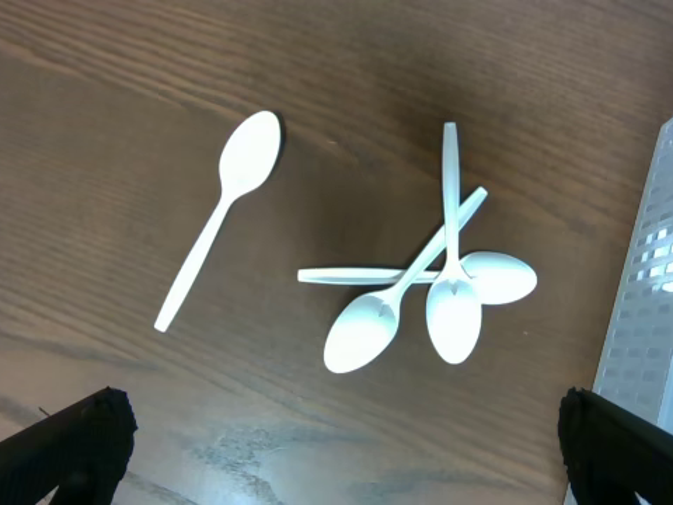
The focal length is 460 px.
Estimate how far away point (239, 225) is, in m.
0.324
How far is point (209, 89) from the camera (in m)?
0.344
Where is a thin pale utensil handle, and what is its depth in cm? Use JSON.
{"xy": [473, 202], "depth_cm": 33.0}
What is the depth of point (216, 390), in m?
0.303
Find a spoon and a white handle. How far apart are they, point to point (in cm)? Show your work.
Spoon: at (248, 155), depth ≈ 32.3 cm
White handle: at (187, 275), depth ≈ 31.6 cm
Gap across the image ≈ 9.5 cm
Depth gap = 32.3 - 31.6 = 0.7 cm
Straight-line distance = sqrt(gap across the image^2 + depth gap^2) = sqrt(9.5^2 + 0.7^2) = 9.5 cm
